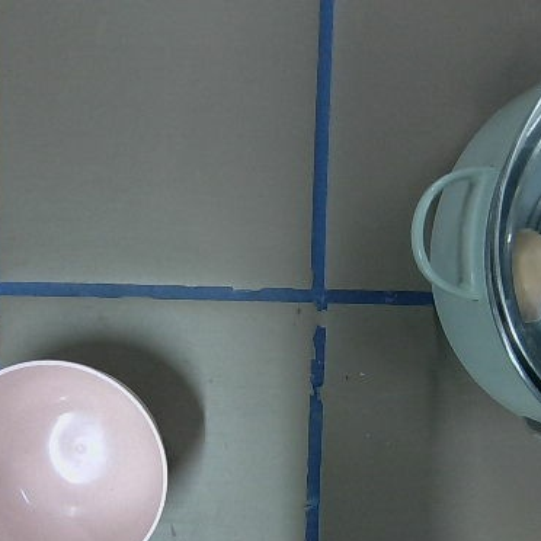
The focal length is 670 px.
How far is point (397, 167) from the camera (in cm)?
47.9
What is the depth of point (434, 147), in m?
0.477
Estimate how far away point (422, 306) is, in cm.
49.0
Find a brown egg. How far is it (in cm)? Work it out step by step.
Position in the image: (535, 265)
Endpoints: (534, 231), (540, 319)
Size in pixels = sqrt((540 - 534)^2 + (319 - 231)^2) = 88 px
True size: about 5.6 cm
Depth = focal length * true size / size in pixels = 670 * 5.6 / 88 = 42.6 cm
